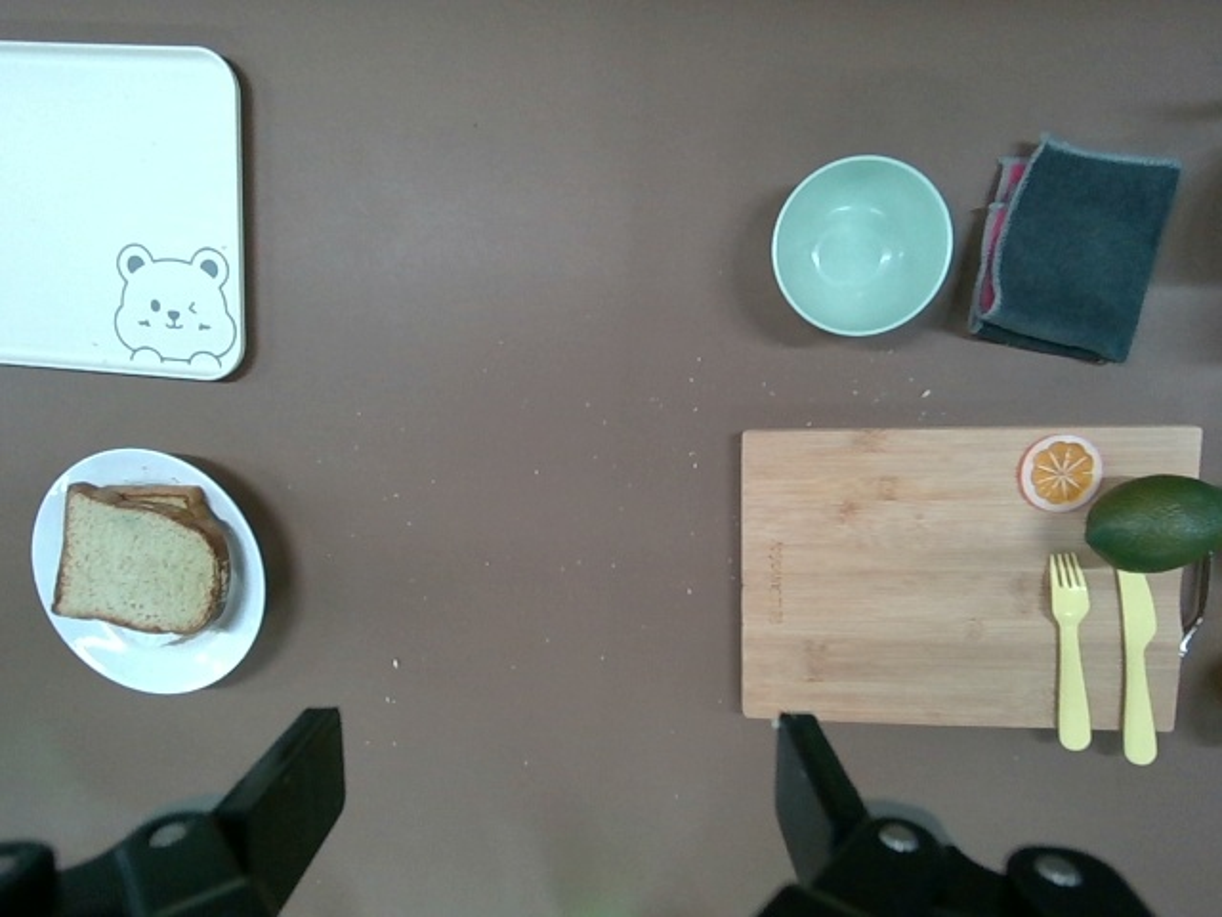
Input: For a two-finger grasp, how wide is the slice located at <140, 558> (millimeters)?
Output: Looks like 142 millimeters.
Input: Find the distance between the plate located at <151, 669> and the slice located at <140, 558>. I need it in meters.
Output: 0.126 meters
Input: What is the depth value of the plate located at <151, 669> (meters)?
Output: Close to 0.671 meters.
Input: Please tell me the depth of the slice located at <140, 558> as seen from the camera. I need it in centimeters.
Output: 61.4 centimeters or so.
